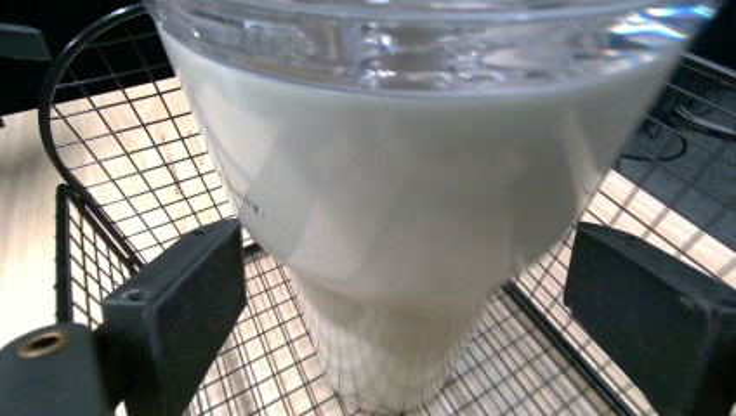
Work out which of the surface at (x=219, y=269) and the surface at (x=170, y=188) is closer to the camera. the surface at (x=219, y=269)
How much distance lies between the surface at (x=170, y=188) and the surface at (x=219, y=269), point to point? 26.9cm
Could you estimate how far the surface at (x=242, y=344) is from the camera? 22.1cm
